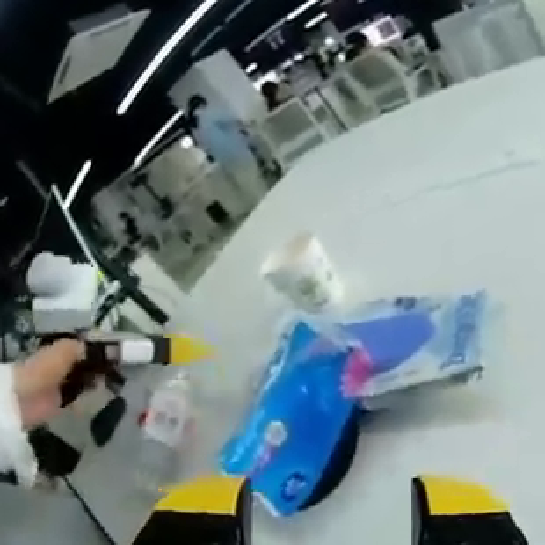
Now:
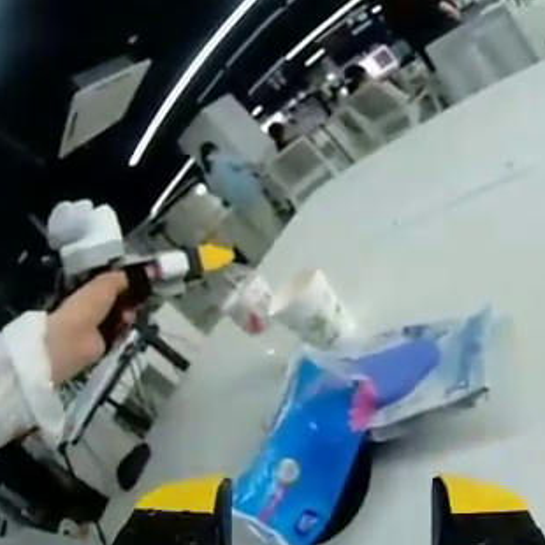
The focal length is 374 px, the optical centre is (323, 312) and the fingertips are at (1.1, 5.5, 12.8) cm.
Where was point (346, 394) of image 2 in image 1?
[339, 360]
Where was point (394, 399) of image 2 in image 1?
[387, 369]
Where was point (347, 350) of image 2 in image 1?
[337, 316]
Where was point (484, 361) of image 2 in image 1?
[479, 341]
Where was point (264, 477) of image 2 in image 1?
[252, 439]
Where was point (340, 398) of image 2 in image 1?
[332, 363]
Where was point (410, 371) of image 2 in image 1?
[403, 342]
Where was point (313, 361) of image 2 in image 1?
[308, 325]
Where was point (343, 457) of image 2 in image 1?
[333, 423]
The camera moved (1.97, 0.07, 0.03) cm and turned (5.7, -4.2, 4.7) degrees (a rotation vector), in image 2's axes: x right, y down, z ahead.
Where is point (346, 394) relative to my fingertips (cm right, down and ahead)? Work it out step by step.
Match in image 1: (339, 360)
Lens distortion: small
With the camera's turn undone = (339, 360) rotated by (-5.7, 4.2, -4.7) degrees = (373, 396)
Parallax in x = 373 - 346 = 27 px
Pixels from centre = 373 - 323 = 50 px
Depth = (focal length * move right - pixels from centre * move ahead) / parallax = (374 * 1.97 - 50 * 0.03) / 27 = (736.78 - 1.5) / 27 = 735.28 / 27 = 27.2 cm
Right of the camera = (x - centre x) * depth / focal length = (346 - 323) * 27.2 / 374 = 1.7 cm
Down from the camera = (y - centre y) * depth / focal length = (394 - 312) * 27.2 / 374 = 6.0 cm
Offset = (right, down, depth) - fingertips = (1.7, 6.0, 27.2) - (1.1, 5.5, 12.8) = (0.6, 0.5, 14.4) cm
If I closed now, would that point be between the fingertips? no
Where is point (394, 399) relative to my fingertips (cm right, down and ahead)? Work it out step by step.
Match in image 1: (387, 369)
Lens distortion: small
With the camera's turn undone = (387, 369) rotated by (-5.7, 4.2, -4.7) degrees = (423, 402)
Parallax in x = 423 - 394 = 29 px
Pixels from centre = 423 - 323 = 100 px
Depth = (focal length * move right - pixels from centre * move ahead) / parallax = (374 * 1.97 - 100 * 0.03) / 29 = (736.78 - 3) / 29 = 733.78 / 29 = 25.3 cm
Right of the camera ~ 5.0 cm
Down from the camera ~ 6.1 cm
Offset = (right, down, depth) - fingertips = (5.0, 6.1, 25.3) - (1.1, 5.5, 12.8) = (3.9, 0.6, 12.5) cm
If I closed now, would that point be between the fingertips? no
